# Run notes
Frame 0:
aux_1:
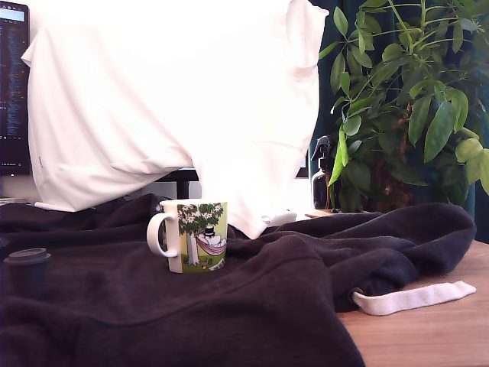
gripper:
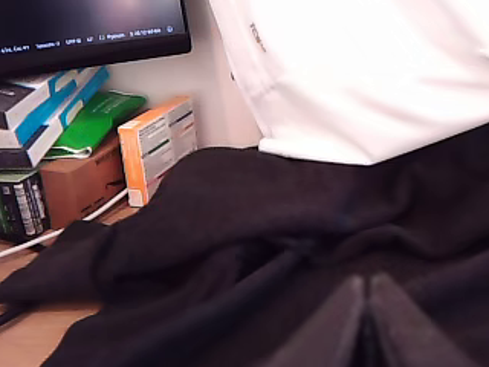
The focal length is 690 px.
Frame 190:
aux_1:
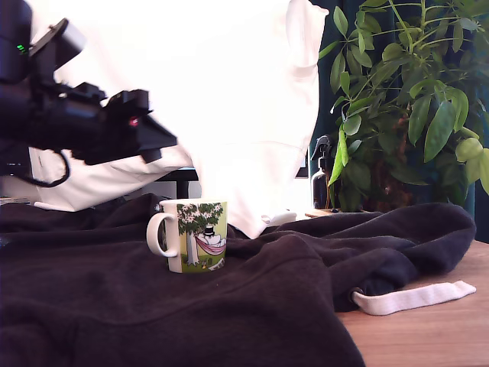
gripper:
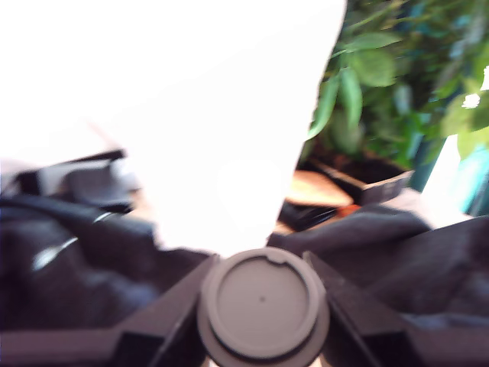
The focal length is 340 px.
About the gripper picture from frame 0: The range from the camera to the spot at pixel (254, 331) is 41 centimeters.
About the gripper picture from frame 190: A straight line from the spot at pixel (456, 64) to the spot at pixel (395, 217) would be 22 centimeters long.
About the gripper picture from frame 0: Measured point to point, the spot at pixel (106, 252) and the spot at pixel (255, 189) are 11 centimeters apart.
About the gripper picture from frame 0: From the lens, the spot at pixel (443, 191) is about 48 centimeters away.
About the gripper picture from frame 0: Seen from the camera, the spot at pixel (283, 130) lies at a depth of 56 centimeters.
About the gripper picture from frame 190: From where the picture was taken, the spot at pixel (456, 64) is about 42 centimeters away.
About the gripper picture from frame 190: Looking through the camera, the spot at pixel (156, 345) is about 7 centimeters away.
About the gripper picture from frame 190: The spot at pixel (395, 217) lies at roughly 36 centimeters from the camera.
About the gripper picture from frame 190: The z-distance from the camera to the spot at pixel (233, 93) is 28 centimeters.
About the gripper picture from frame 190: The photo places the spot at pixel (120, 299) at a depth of 26 centimeters.
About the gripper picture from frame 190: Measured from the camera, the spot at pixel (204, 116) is 28 centimeters away.
